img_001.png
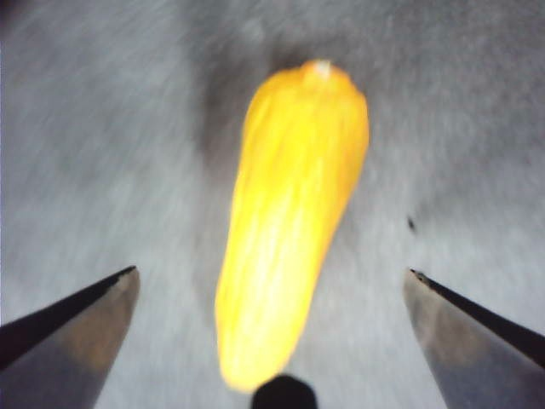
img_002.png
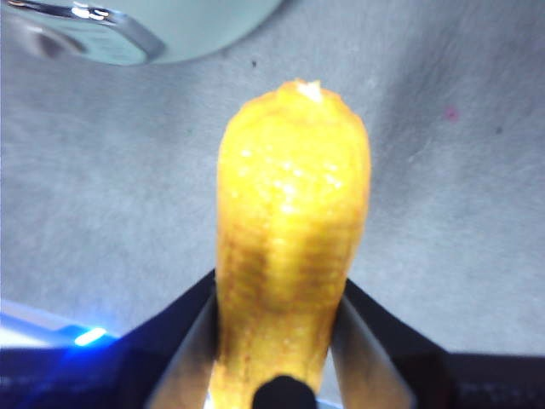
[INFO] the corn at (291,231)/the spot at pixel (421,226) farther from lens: the spot at pixel (421,226)
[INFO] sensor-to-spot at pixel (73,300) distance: 35 cm
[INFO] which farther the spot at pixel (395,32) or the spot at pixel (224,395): the spot at pixel (395,32)
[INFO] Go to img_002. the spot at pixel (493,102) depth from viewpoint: 30 cm
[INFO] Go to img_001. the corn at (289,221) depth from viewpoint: 12 cm
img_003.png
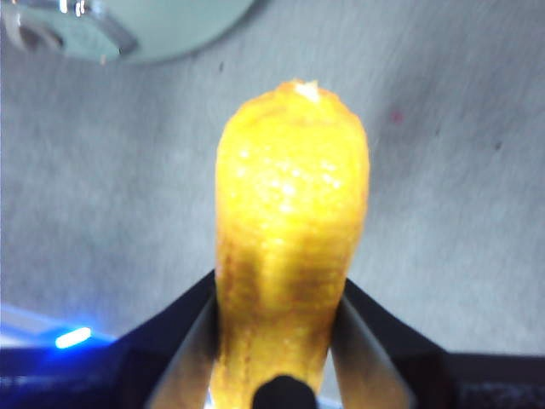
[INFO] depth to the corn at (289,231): 9 cm
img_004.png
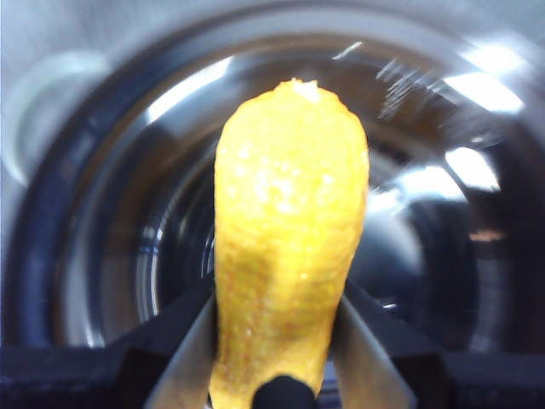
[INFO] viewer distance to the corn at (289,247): 9 cm
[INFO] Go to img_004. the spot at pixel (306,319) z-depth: 9 cm
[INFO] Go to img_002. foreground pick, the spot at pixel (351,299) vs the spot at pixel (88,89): the spot at pixel (351,299)
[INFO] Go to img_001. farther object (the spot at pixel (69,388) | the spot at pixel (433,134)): the spot at pixel (433,134)
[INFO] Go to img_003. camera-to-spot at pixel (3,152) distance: 35 cm
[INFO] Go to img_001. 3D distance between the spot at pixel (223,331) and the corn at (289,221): 5 cm
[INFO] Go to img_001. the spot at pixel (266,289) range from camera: 13 cm
